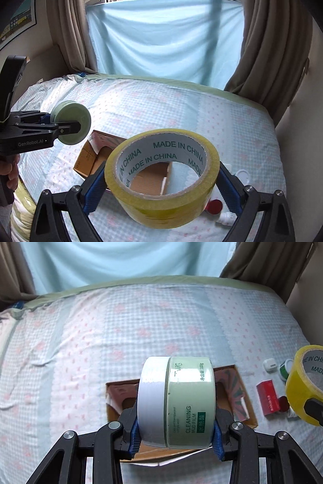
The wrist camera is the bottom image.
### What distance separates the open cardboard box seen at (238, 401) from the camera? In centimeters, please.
37.1 centimeters.

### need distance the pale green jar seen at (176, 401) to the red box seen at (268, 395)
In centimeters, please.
43.5 centimeters.

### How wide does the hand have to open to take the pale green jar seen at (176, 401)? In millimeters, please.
45 millimeters.

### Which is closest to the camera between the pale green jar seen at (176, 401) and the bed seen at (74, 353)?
The pale green jar.

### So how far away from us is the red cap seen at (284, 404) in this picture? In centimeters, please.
39.8 centimeters.

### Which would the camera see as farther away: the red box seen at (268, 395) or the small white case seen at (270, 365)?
The small white case.

